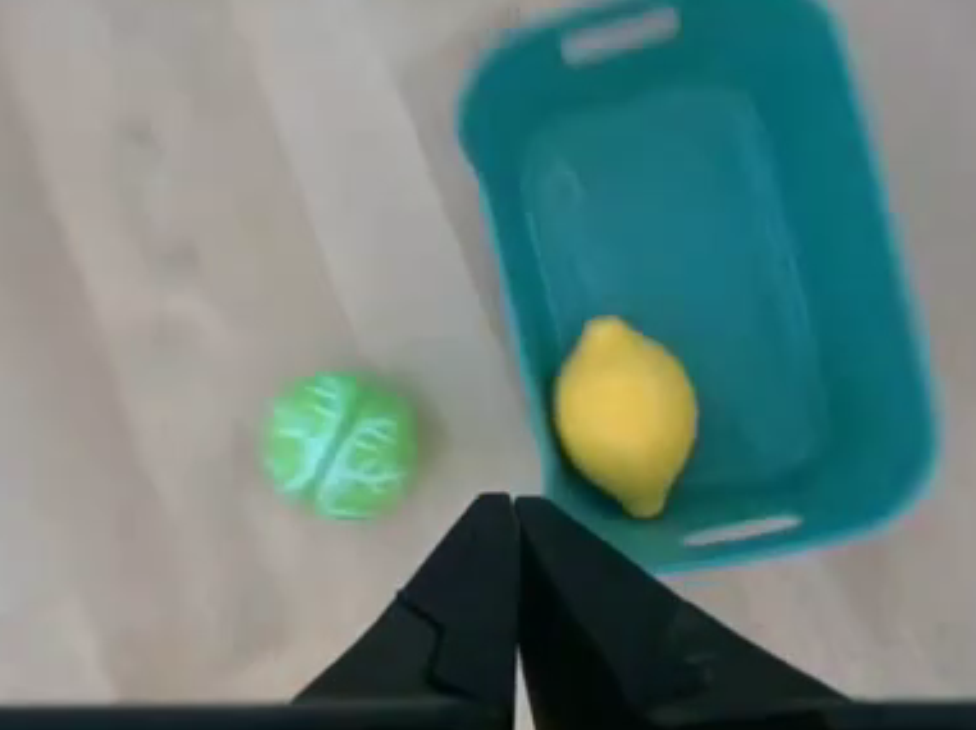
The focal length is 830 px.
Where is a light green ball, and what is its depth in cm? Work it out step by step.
Pixel: (341, 446)
Edge pixels: (265, 445), (418, 445)
Apparent span = 418 - 265 = 153 px
Real span: about 5.0 cm
Distance from the camera = focal length * real span / apparent span = 830 * 5.0 / 153 = 27.1 cm
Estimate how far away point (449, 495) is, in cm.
29.5
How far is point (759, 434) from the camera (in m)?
0.27
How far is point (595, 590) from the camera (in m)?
0.08
